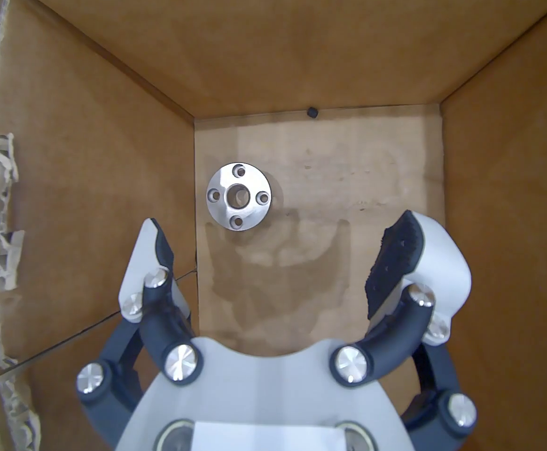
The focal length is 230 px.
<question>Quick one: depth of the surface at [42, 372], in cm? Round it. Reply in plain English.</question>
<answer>Looking through the camera, the surface at [42, 372] is about 9 centimeters away.</answer>
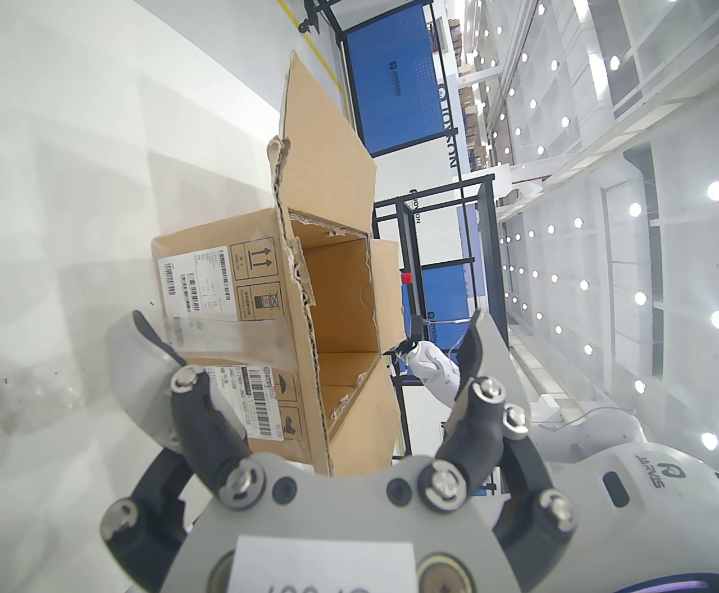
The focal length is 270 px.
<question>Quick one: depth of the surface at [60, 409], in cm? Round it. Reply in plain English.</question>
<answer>Looking through the camera, the surface at [60, 409] is about 19 centimeters away.</answer>
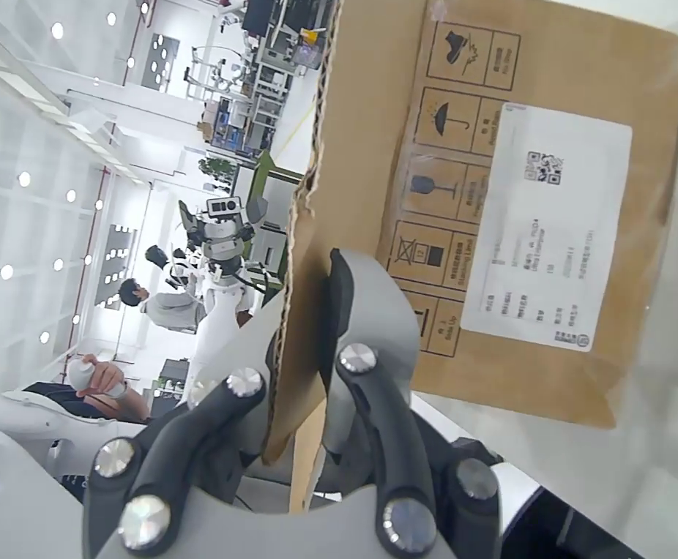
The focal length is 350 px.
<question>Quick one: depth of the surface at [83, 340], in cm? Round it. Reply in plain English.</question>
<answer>Looking through the camera, the surface at [83, 340] is about 615 centimeters away.</answer>
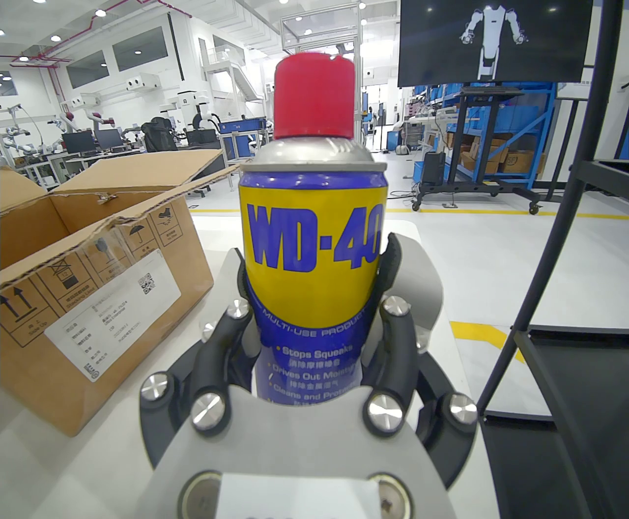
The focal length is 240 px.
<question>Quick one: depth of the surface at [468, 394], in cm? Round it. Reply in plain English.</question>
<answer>Looking through the camera, the surface at [468, 394] is about 20 centimeters away.</answer>
